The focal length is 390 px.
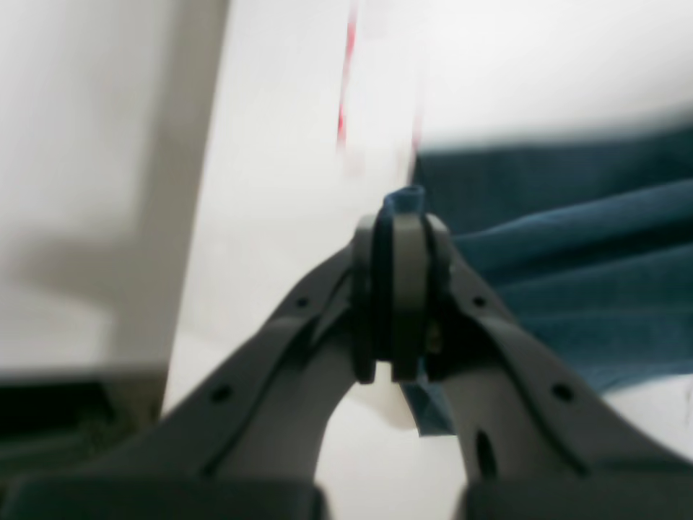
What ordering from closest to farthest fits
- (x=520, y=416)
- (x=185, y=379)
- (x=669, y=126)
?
(x=520, y=416)
(x=669, y=126)
(x=185, y=379)

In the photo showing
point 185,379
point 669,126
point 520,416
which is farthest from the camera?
point 185,379

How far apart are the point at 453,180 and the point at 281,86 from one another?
0.227 metres

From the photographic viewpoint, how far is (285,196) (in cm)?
41.0

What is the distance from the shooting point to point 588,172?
0.999ft

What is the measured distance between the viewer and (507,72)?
35.2 centimetres

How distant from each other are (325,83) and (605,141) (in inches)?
11.01

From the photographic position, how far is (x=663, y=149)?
0.938 ft

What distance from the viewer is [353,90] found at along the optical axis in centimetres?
40.9

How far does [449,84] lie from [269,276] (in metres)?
0.255

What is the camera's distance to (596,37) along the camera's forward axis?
328 millimetres

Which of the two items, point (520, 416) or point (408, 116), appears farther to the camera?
point (408, 116)

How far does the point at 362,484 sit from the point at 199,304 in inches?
9.15

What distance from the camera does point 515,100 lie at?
1.127 ft

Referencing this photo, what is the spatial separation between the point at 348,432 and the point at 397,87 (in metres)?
0.328

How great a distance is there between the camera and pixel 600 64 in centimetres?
32.2

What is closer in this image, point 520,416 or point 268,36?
point 520,416

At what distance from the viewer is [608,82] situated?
0.316 m

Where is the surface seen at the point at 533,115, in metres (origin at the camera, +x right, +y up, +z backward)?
(0.168, 0.130, -0.335)

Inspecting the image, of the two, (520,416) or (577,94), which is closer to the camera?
(520,416)

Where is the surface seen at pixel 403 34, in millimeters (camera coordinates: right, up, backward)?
(61, 234, -403)

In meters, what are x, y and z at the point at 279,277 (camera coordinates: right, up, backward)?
(-0.062, -0.017, -0.391)

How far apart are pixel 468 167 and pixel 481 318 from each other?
0.968ft
